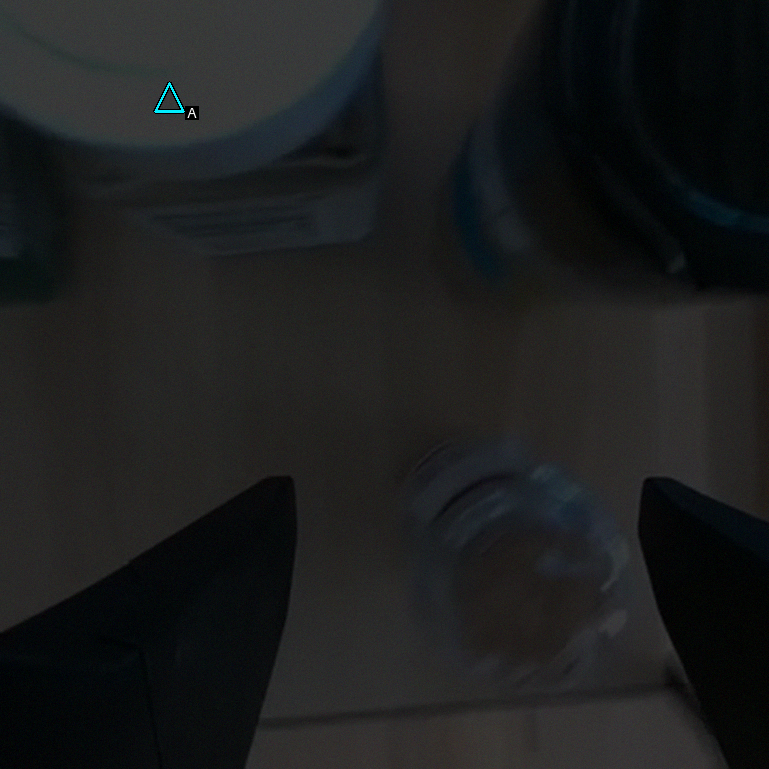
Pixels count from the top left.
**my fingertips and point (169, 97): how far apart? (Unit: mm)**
73 millimetres

